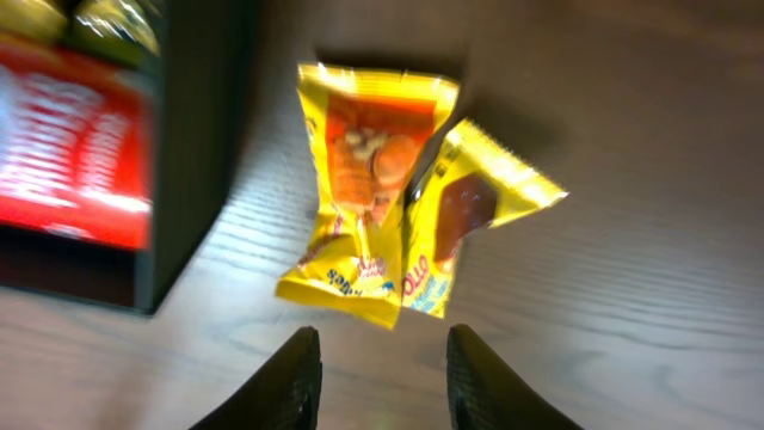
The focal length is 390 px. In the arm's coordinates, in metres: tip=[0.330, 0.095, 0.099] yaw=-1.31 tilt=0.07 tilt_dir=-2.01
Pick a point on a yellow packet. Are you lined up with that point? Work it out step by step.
Yellow packet: at (375, 111)
Going straight down, the gripper lands at: (369, 213)
Offset right in the picture ≈ 0.003 m
Offset up in the picture ≈ 0.039 m
Picture right, in the arm's axes = (cos(yaw), sin(yaw)) = (cos(-1.31), sin(-1.31)) = (0.258, -0.966)
Picture up, in the arm's axes = (-sin(yaw), cos(yaw)) = (0.966, 0.258)
Move = offset right × picture right + offset up × picture up = 0.003 × (0.258, -0.966) + 0.039 × (0.966, 0.258) = (0.038, 0.007) m
Target = tip + move = (0.330, 0.095) + (0.038, 0.007) = (0.368, 0.102) m
Length of the move = √(0.038² + 0.007²) = 0.039 m
Lined up (within 0.02 m)? 0.039 ≥ 0.02, so no
